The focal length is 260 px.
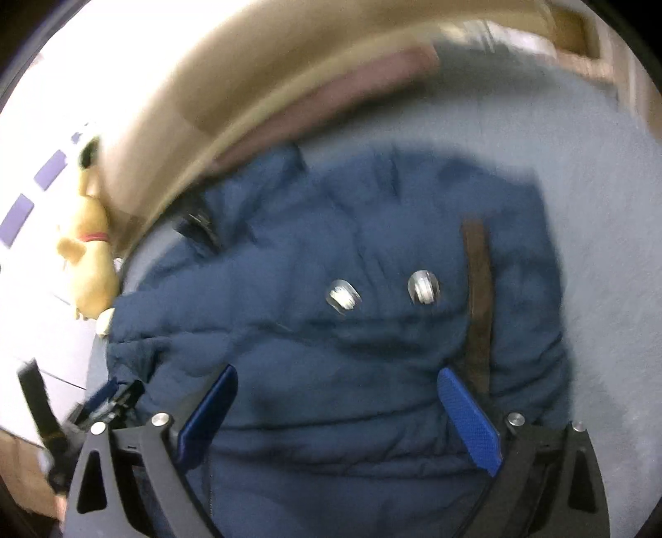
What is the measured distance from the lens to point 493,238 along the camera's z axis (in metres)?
0.138

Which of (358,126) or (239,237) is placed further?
(358,126)

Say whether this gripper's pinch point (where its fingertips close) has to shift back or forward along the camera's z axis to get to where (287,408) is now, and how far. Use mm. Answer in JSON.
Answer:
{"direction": "forward", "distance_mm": 31}

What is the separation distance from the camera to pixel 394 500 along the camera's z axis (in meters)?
0.105

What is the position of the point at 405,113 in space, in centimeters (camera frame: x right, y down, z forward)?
(11.1, -27.6, 31.4)

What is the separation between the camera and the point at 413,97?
33.9 cm

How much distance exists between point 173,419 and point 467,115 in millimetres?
426

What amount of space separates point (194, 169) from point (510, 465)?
530 mm

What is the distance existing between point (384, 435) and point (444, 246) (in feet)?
0.398

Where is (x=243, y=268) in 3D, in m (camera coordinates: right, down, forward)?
(-0.086, -0.021, 0.229)

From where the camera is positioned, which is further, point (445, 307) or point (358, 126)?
point (358, 126)

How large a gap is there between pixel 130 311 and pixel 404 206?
38.0cm

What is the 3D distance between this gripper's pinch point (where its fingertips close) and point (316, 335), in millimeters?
46

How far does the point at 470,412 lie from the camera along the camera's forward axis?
3.08 inches

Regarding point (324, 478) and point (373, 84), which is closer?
point (324, 478)

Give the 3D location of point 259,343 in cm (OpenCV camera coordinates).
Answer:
(-6.1, 4.2, 19.6)

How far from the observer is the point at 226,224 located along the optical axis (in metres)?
0.243

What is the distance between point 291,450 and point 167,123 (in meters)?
0.490

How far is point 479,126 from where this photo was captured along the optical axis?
0.237 m

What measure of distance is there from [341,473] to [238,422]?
0.301ft

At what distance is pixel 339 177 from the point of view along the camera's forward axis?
0.226 m

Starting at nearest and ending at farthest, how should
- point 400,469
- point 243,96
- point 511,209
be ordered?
point 400,469 → point 511,209 → point 243,96

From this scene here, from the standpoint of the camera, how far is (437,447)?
114mm

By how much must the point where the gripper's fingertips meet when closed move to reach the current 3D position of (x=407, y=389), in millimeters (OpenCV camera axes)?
(40, 19, 1)

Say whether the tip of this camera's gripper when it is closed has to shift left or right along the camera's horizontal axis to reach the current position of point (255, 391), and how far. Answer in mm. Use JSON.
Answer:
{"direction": "left", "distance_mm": 61}

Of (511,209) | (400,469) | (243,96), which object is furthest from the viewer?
(243,96)

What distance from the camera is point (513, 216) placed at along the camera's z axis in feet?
0.471
